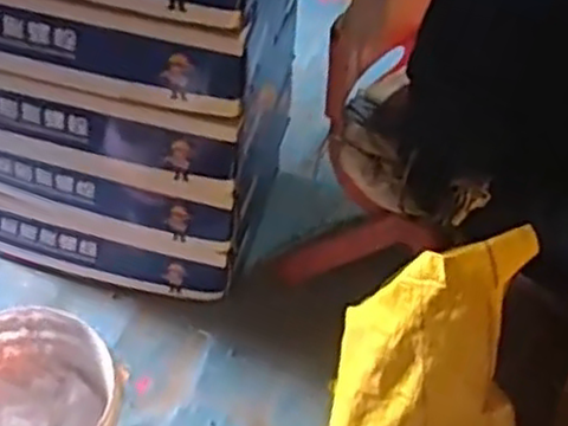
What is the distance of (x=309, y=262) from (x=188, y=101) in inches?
15.63

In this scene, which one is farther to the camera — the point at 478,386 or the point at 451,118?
the point at 451,118

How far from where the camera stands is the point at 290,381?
1.188 meters

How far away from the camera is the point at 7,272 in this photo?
124.6 cm

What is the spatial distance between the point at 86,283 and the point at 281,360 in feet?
1.007

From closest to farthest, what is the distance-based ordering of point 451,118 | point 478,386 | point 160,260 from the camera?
point 478,386 → point 451,118 → point 160,260

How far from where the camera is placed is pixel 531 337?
47.88 inches

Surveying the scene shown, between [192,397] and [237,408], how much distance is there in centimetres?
6.2

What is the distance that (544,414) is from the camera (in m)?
1.186

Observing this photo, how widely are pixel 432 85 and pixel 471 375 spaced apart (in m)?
0.319

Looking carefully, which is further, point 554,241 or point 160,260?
point 160,260

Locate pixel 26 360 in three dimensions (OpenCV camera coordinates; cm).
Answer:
(-31.1, 17.6, 105.2)

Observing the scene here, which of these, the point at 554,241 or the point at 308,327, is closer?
the point at 554,241

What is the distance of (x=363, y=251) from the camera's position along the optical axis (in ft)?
4.127

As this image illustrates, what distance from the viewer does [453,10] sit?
90.1 centimetres

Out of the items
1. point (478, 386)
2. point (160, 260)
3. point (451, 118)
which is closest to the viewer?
point (478, 386)

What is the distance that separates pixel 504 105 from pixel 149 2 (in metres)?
0.389

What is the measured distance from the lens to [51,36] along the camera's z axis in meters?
0.934

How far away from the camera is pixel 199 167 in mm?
1033

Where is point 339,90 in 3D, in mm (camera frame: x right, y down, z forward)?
(68, -153, 1041)

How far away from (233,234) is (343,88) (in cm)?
25.5

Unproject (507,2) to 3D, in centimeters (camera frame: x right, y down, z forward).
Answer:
(23.1, -21.8, 86.0)

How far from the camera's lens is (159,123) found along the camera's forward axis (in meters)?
0.999
